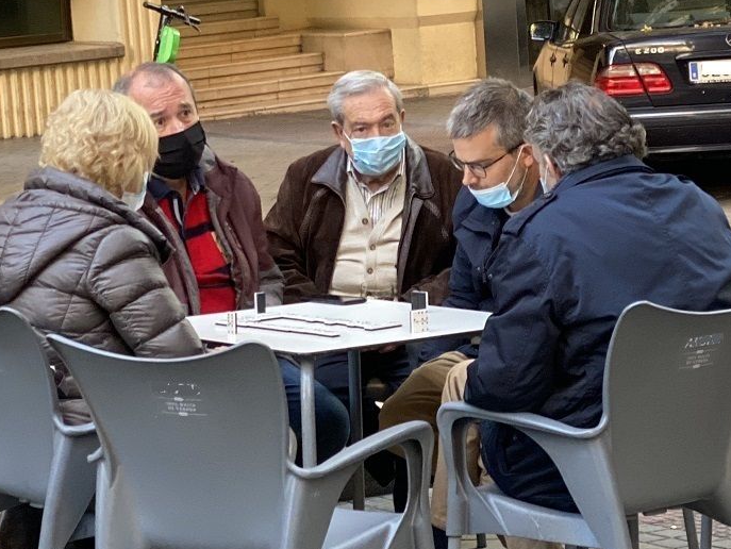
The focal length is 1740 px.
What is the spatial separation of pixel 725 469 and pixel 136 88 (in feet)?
7.75

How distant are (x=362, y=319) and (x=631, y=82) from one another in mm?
6419

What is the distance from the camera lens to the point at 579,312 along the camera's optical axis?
3.81 m

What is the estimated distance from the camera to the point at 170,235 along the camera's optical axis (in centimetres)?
518

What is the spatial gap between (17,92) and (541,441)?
12.7 meters

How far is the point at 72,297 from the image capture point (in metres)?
4.11

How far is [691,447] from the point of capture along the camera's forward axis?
3.80 m

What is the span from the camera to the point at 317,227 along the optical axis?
18.4 feet

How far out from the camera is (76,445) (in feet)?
13.0

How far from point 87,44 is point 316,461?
12.5m

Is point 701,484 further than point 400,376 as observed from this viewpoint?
No

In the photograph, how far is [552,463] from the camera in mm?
3912

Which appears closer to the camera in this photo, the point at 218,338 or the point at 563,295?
the point at 563,295

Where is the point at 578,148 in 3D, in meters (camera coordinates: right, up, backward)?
(0.49, 0.29, -4.02)

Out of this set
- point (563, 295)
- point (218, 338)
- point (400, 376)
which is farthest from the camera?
point (400, 376)

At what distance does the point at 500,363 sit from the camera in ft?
12.5

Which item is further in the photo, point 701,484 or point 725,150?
point 725,150

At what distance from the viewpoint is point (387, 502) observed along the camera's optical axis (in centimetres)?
597

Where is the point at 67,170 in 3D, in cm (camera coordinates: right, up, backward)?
(-74, 26, -433)

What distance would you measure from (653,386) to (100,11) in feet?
44.2

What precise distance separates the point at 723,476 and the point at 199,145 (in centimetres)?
214

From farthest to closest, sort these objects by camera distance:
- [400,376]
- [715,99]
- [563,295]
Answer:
[715,99]
[400,376]
[563,295]

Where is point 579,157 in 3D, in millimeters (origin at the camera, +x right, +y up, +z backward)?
(494, 269, -4020)
